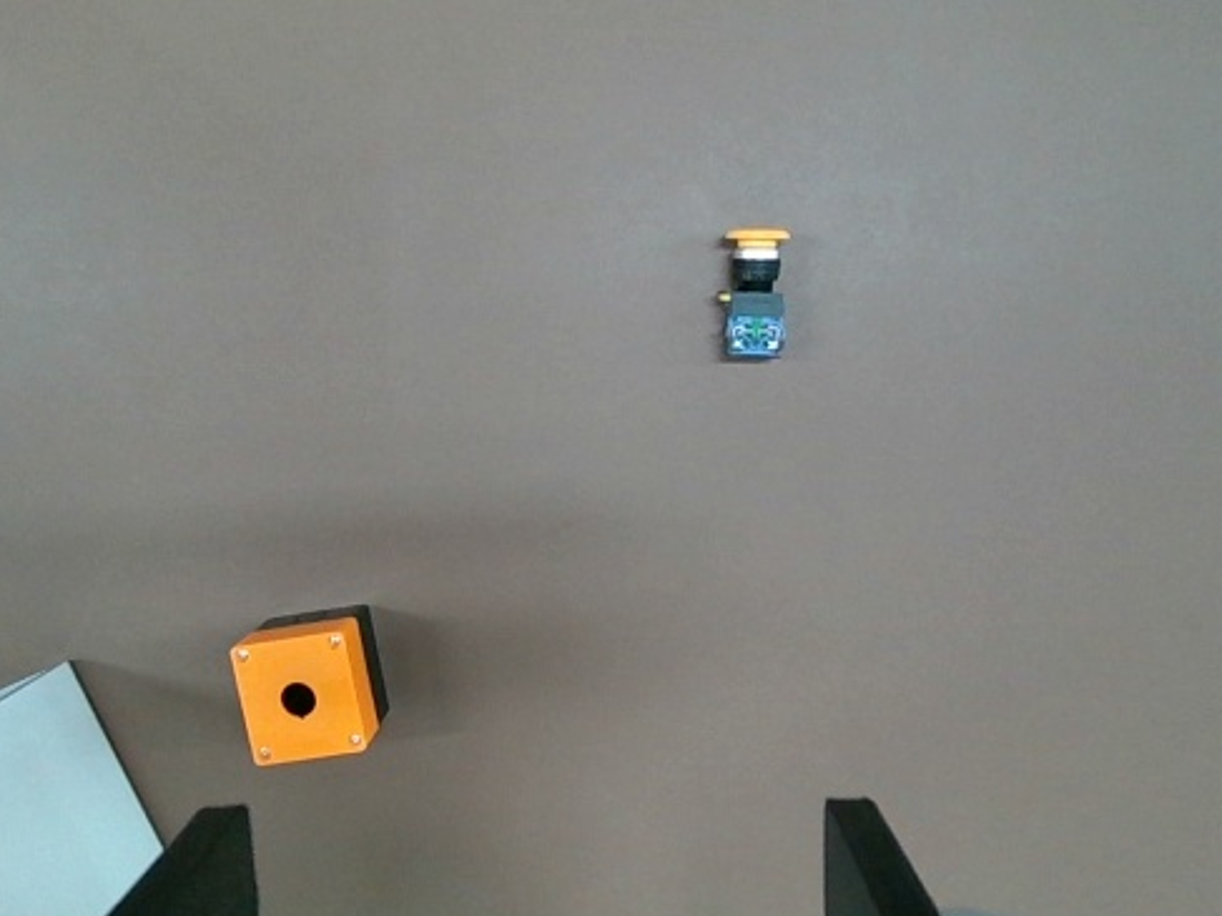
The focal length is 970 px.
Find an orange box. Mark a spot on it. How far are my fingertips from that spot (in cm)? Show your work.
Where the fingertips would meet: pixel (539, 819), depth ≈ 16.4 cm
Orange box: pixel (309, 681), depth ≈ 58.7 cm
Forward = object depth − fingertip depth = 58.7 − 16.4 = 42.3 cm
Right of the fingertips ≈ -16.7 cm
Down from the fingertips ≈ 7.1 cm
Straight-line distance = √(forward² + right² + down²) = √(42.3² + (-16.7)² + 7.1²) = 46.0 cm
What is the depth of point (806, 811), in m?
0.658
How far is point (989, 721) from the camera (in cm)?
64.6
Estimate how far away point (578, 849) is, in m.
0.666
